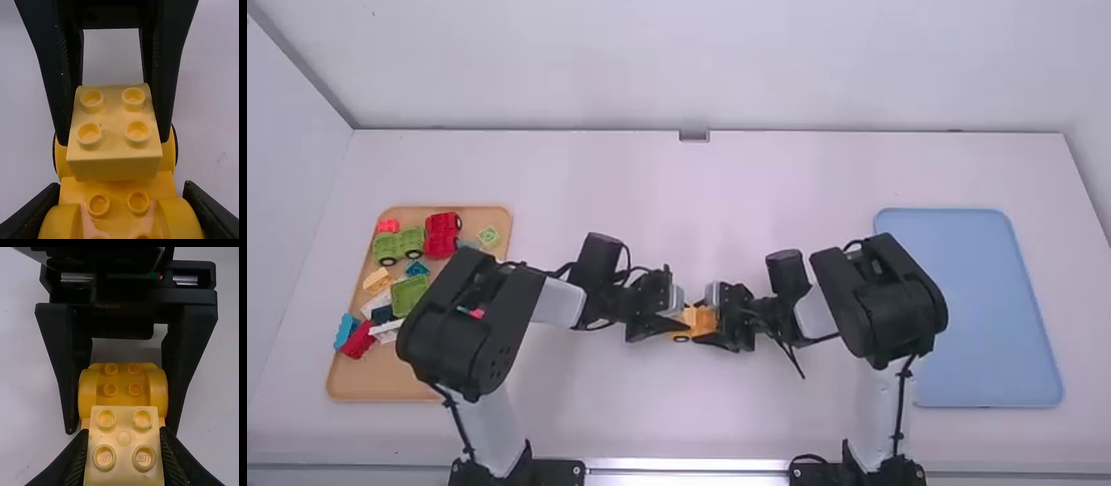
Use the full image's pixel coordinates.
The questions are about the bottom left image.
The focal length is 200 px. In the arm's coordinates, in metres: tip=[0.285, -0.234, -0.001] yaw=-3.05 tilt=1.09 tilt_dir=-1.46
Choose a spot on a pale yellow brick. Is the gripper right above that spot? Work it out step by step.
Pale yellow brick: pixel (124, 446)
Going straight down, the gripper lands at: (125, 439)
Gap right in the image ≈ 0.000 m
Gap up in the image ≈ -0.005 m
Image right, in the arm's axes = (cos(yaw), sin(yaw)) = (cos(-3.05), sin(-3.05)) = (-0.996, -0.091)
Image up, in the arm's axes = (-sin(yaw), cos(yaw)) = (0.091, -0.996)
Move = gap right · image right + gap up · image up = 0.000 · (-0.996, -0.091) + (-0.005) · (0.091, -0.996) = (0.000, 0.005) m
New position = tip + move = (0.285, -0.234) + (0.000, 0.005) = (0.285, -0.229) m
Distance to move = √(0.000² + 0.005²) = 0.005 m
Lined up (within 0.02 m)? 0.005 < 0.02, so yes
